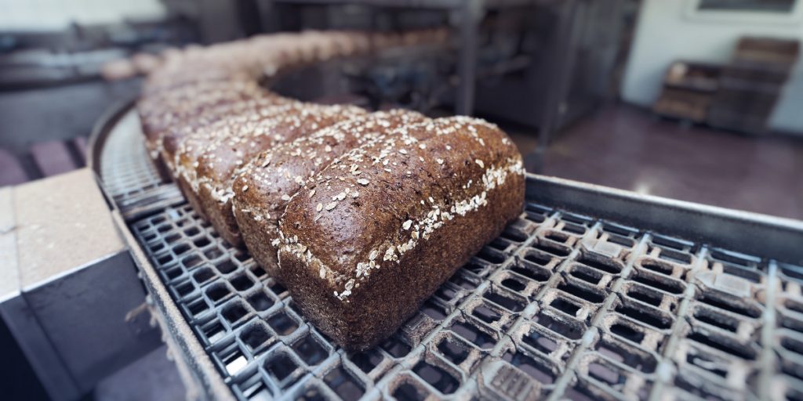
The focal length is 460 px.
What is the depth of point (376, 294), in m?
0.345
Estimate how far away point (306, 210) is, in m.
0.352
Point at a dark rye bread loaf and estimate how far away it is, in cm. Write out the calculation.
Pixel: (396, 223)
Edges: (297, 302), (506, 136)
Apparent size = √((506 − 297)² + (302 − 136)²) = 267 px
Real size ≈ 21.0 cm
Depth = focal length × real size ÷ apparent size = 460 × 21.0 ÷ 267 = 36.2 cm
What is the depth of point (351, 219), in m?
0.335
